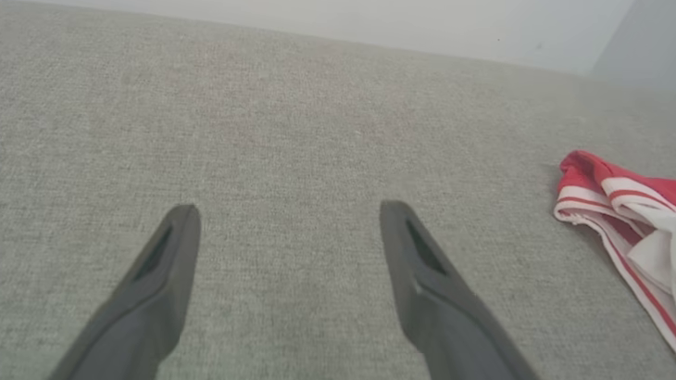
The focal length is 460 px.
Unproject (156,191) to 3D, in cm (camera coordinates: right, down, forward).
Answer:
(-8.2, 0.0, 19.9)

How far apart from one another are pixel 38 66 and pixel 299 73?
0.543 feet

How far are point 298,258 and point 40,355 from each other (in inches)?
3.80

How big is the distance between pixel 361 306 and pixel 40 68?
0.235m

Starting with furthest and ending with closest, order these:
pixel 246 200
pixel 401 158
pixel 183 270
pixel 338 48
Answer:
pixel 338 48, pixel 401 158, pixel 246 200, pixel 183 270

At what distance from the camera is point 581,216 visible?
235mm

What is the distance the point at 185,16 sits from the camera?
54.2 cm

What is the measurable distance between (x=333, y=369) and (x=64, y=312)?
96mm

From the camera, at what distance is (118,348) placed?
67 mm

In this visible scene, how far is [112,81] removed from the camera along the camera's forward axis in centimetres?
25.5

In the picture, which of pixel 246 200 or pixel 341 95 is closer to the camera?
pixel 246 200

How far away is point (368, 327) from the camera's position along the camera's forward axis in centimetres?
17.7

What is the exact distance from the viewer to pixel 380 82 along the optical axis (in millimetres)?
315

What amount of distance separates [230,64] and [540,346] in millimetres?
239

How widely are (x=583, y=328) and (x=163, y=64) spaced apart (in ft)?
0.882

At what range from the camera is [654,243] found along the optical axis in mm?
214

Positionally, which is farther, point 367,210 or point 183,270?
point 367,210

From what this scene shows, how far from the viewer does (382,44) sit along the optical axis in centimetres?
61.4

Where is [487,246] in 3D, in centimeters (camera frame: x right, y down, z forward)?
(6.7, 2.4, 21.8)

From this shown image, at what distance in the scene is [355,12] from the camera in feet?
1.895

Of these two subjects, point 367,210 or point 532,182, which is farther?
point 532,182

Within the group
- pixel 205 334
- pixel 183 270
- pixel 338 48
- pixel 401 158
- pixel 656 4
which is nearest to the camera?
pixel 183 270

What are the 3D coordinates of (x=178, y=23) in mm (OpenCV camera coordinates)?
(-129, -135, 343)
